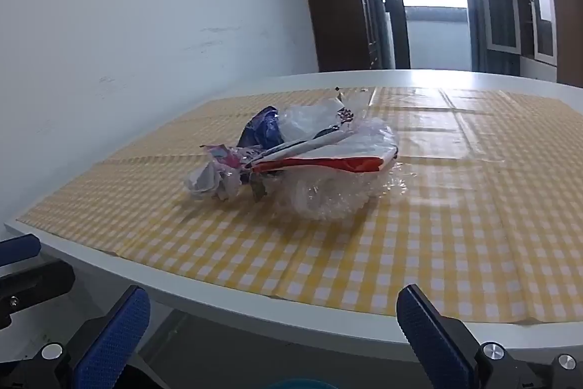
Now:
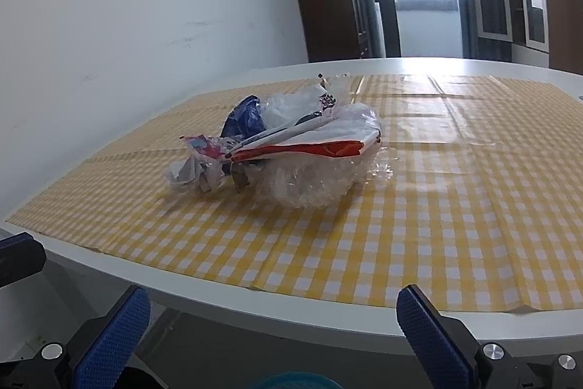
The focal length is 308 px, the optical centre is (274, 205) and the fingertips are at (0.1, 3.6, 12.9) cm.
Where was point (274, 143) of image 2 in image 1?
[294, 155]
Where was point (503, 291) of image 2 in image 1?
[511, 304]
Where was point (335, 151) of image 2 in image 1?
[355, 167]
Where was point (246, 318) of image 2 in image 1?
[264, 325]
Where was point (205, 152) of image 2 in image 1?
[225, 162]
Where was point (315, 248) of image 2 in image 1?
[333, 260]
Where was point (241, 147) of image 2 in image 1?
[261, 158]
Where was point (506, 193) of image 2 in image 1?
[515, 210]
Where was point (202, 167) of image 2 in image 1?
[220, 175]
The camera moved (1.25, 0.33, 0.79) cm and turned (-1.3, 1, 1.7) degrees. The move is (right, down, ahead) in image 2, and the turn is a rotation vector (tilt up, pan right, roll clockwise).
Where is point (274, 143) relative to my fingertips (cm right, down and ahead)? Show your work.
In image 1: (294, 155)
Lens distortion: small
Corrected for the turn = (294, 155) rotated by (1.3, -1, -1.7) degrees = (287, 147)
Disparity in x = 287 − 274 = 13 px
Pixels from centre = 287 − 274 = 13 px
Depth = (focal length × move right − pixels from centre × move ahead) / disparity = (308 × 1.25 − 13 × 0.79) / 13 = (385 − 10.27) / 13 = 374.73 / 13 = 28.8 cm
Right of the camera = (x − centre x) × depth / focal length = (274 − 274) × 28.8 / 308 = 0.0 cm
Down from the camera = (y − centre y) × depth / focal length = (143 − 205) × 28.8 / 308 = -5.8 cm
From the fingertips = (right, down, depth) − fingertips = (0.0, -5.8, 28.8) − (0.1, 3.6, 12.9) = (-0.1, -9.4, 15.9) cm
Is that point where the fingertips would close? no
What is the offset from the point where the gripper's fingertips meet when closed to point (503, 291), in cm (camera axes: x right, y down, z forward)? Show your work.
In image 1: (511, 304)
Lens distortion: too large to triangulate
Estimated depth ≈ 15.2 cm
Right of the camera ≈ 14.8 cm
Down from the camera ≈ 5.6 cm
From the fingertips = (right, down, depth) − fingertips = (14.8, 5.6, 15.2) − (0.1, 3.6, 12.9) = (14.7, 2.0, 2.3) cm
Is that point where the fingertips would close? no
